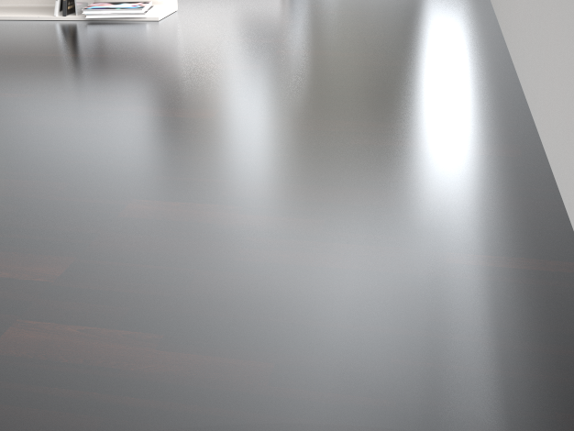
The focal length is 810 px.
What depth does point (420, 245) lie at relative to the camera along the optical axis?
1289mm

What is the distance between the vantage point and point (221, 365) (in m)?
0.98

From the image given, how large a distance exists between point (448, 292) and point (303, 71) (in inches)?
54.7

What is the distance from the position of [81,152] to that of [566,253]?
1004 mm

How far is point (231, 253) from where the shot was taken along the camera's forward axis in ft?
4.15

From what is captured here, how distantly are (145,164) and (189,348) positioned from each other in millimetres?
708

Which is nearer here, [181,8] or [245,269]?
[245,269]

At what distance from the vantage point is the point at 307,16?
3349 mm

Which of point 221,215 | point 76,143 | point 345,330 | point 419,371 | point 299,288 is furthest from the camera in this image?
point 76,143

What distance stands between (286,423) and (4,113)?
143cm

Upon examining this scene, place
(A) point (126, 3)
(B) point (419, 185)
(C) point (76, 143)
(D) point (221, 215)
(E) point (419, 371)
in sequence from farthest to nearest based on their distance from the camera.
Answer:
(A) point (126, 3)
(C) point (76, 143)
(B) point (419, 185)
(D) point (221, 215)
(E) point (419, 371)

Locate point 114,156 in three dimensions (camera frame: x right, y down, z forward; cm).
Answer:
(-37, -13, 170)

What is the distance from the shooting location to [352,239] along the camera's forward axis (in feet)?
4.29

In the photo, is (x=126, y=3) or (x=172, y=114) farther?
(x=126, y=3)

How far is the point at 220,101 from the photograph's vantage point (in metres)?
2.10

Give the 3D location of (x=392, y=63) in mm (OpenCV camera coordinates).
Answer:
(329, -471, 2494)

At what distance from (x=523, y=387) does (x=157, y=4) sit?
299 cm

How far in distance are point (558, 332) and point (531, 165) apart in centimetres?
64

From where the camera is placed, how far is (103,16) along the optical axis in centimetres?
332

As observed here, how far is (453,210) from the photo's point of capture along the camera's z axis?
1416 mm

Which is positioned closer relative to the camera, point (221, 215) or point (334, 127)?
point (221, 215)

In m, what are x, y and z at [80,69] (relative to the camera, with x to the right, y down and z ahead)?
(-0.65, -0.46, 2.49)

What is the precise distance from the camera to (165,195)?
1490mm
